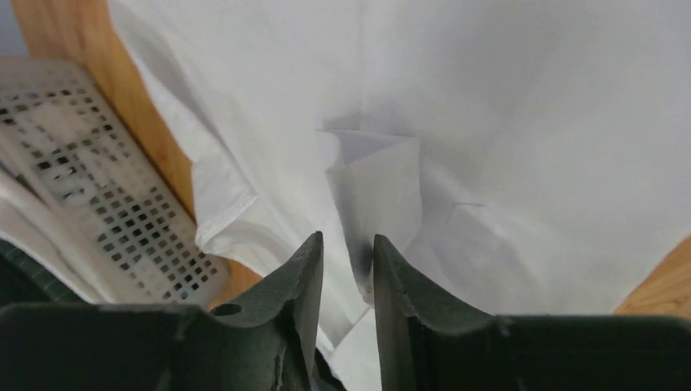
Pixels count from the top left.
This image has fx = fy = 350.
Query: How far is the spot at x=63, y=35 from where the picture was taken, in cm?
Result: About 35.2 centimeters.
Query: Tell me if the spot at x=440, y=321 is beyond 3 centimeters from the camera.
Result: Yes.
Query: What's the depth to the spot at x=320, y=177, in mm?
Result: About 246 millimeters.
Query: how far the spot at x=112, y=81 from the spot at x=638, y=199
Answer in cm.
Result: About 42.3 centimeters.
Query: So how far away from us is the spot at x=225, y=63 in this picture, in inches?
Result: About 9.5 inches.
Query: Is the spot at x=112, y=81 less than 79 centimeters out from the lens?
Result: Yes.
